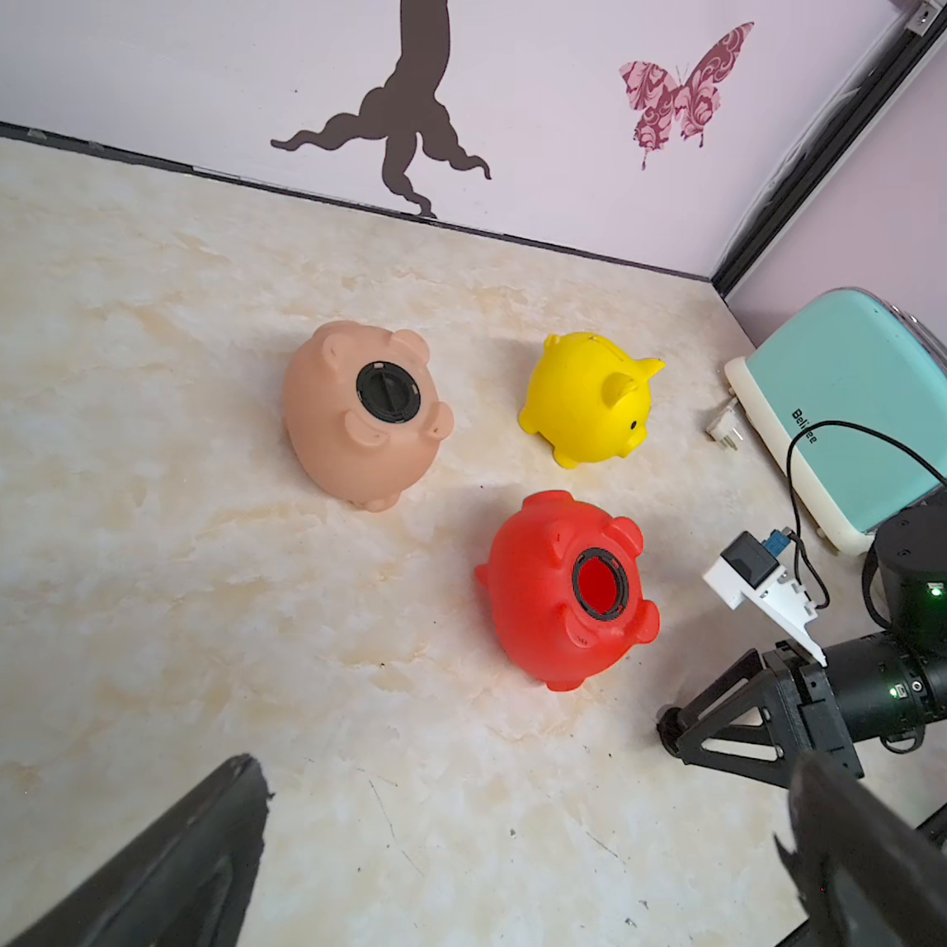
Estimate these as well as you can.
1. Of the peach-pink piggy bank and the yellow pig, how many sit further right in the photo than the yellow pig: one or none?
none
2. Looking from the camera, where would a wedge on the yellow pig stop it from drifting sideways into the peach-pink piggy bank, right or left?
left
